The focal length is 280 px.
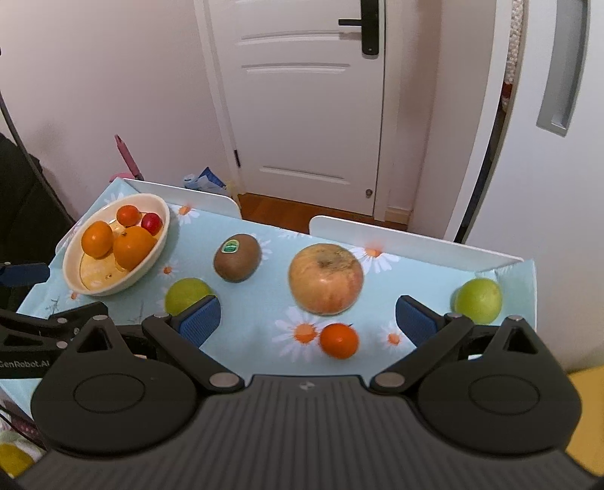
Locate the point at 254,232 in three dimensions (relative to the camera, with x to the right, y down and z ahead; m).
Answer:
(-0.069, 0.001, 0.379)

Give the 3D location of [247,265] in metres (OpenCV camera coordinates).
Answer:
(-0.065, 0.038, 0.312)

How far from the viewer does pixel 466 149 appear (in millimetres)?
310

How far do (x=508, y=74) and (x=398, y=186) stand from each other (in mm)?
1106

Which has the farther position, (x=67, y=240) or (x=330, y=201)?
(x=330, y=201)

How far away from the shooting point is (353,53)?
916mm

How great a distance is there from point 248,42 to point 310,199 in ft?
2.93

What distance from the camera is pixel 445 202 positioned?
42.5 cm

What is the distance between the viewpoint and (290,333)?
0.28 metres

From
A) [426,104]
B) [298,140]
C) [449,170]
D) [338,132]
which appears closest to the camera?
[449,170]

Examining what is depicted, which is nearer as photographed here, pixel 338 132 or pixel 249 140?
pixel 338 132

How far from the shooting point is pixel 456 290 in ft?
0.96

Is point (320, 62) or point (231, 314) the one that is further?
point (320, 62)

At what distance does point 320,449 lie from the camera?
0.04 metres

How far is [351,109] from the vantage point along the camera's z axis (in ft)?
3.60

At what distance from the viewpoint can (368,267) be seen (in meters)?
0.33

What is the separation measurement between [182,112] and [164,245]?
3.250ft

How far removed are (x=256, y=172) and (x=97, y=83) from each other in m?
1.00

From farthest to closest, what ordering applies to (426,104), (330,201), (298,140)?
(330,201), (298,140), (426,104)

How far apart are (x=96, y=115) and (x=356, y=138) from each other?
3.466ft

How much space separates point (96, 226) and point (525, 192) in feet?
1.99

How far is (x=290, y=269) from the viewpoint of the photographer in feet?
0.90

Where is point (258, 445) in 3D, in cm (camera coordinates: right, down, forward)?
(-0.8, 3.7, 3.8)
